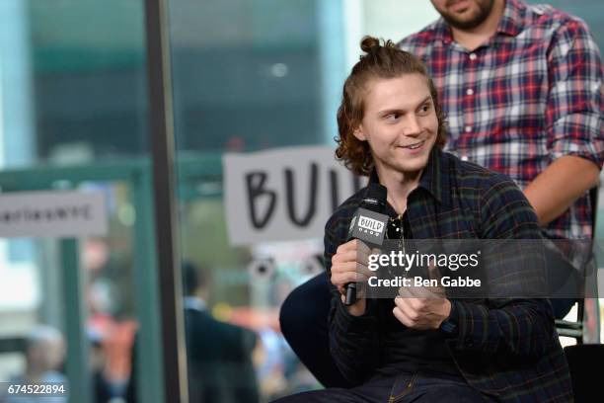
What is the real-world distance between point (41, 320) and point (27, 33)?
1163mm

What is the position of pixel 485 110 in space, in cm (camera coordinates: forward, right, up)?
(447, 43, 21)

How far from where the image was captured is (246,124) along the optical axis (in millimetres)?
7077

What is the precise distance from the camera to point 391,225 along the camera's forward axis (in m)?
3.45

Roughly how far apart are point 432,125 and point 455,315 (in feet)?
1.60

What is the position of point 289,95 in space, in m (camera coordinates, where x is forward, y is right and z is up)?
(7.04, -0.05, 0.39)

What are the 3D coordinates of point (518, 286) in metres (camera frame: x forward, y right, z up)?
(3.21, 0.37, -0.14)

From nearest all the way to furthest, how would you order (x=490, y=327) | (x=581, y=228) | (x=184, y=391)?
(x=490, y=327)
(x=581, y=228)
(x=184, y=391)

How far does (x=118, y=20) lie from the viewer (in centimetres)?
747

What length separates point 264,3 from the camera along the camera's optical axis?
7066 millimetres

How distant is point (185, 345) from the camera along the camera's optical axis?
6.93 meters

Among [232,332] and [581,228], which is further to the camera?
[232,332]

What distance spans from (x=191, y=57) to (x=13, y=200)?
86 centimetres

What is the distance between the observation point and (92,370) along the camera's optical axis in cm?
724

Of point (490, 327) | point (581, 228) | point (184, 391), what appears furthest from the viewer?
point (184, 391)

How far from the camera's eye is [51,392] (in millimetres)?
4338

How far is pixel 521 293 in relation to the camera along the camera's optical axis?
3.21 metres

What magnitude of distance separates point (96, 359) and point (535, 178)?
3298mm

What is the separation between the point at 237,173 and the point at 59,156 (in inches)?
35.6

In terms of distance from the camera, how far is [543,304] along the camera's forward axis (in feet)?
10.6

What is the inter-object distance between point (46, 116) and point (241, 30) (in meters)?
0.95

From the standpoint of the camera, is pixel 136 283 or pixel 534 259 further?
pixel 136 283

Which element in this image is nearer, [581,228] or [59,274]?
[581,228]
